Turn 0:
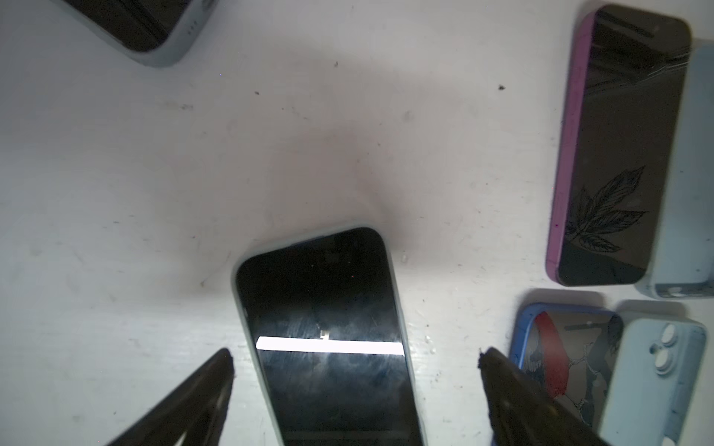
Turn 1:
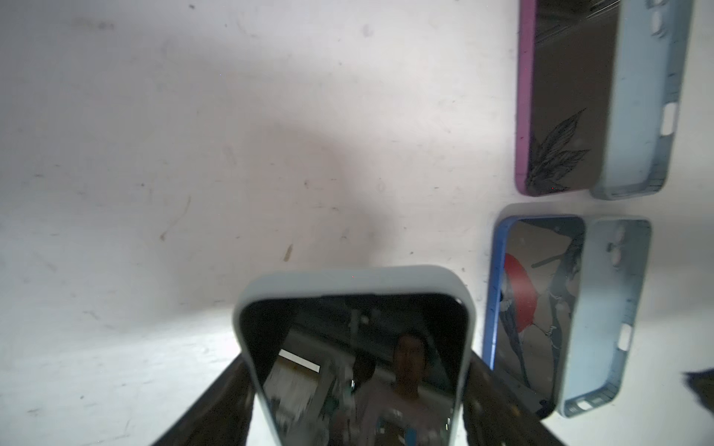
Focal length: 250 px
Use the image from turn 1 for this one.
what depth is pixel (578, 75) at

about 15.4 centimeters

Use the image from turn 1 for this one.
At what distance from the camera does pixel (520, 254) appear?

about 15.8 centimeters

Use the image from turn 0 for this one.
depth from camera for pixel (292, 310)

about 12.0 centimeters

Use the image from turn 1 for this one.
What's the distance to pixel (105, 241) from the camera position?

about 9.8 centimeters

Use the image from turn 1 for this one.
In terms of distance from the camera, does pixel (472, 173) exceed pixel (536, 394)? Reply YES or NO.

NO

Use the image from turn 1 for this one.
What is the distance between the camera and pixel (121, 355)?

about 10.5 centimeters

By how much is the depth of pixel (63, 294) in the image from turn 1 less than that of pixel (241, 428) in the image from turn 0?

3.4 centimeters

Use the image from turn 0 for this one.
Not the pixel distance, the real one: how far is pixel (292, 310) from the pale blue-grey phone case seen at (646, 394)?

about 25.9 centimeters

